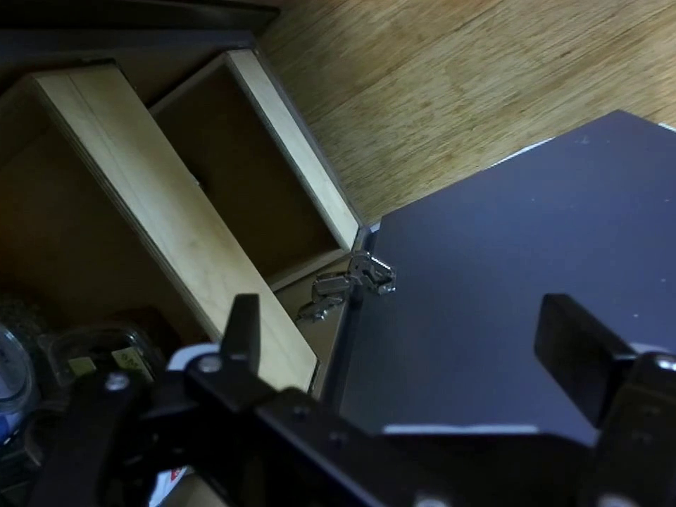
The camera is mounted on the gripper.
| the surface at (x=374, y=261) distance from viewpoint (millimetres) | 610 |
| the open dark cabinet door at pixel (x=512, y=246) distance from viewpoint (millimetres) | 554 |
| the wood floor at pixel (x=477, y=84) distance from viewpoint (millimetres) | 884 |
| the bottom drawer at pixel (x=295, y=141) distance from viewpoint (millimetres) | 770 |
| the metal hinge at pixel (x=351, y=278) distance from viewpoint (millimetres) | 618 |
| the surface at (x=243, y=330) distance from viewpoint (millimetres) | 131 |
